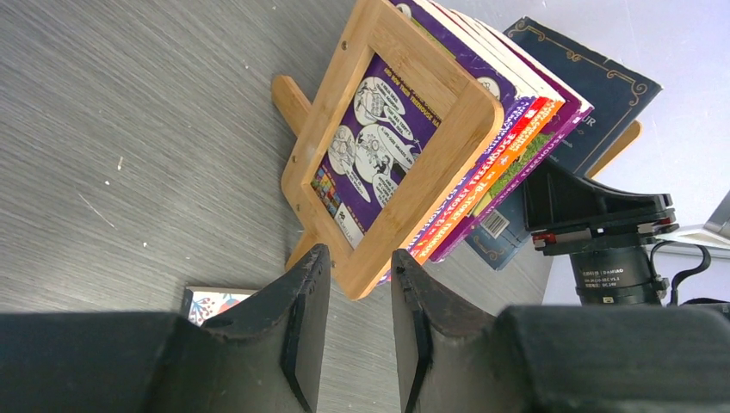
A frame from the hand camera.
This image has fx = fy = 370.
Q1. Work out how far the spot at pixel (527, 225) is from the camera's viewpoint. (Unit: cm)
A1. 33.6 cm

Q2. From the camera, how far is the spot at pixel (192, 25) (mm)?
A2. 321 mm

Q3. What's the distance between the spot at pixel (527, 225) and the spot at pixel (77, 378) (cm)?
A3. 35.0 cm

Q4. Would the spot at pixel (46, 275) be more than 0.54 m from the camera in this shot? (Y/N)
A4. N

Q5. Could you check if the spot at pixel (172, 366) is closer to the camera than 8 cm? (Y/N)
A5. Y

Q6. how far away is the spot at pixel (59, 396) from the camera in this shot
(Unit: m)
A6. 0.030 m

